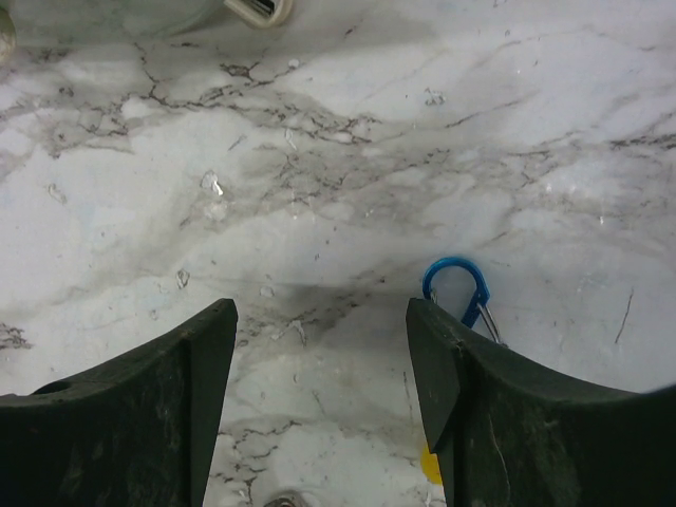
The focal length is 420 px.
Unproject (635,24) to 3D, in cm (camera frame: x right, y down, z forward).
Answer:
(9.7, -7.5, 13.5)

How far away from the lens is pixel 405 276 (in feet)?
0.534

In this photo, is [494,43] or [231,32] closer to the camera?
[494,43]

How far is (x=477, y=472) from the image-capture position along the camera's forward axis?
80 mm

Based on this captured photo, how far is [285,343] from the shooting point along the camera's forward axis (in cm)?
17.9

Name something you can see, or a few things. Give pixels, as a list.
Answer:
- keyring (456, 285)

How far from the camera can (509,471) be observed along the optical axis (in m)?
0.068

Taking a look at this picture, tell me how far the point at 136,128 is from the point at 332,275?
11.1cm

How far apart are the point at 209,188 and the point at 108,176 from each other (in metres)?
0.054

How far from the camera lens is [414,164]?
0.157 m

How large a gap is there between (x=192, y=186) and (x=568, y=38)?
15.5 centimetres

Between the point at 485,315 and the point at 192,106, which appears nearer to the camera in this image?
the point at 485,315

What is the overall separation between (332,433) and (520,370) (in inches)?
4.60

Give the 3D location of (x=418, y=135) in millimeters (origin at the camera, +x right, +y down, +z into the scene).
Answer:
(30, -45, 156)

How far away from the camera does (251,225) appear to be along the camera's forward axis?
0.580 feet

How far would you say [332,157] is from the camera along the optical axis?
165 mm

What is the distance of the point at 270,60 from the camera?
6.56 inches
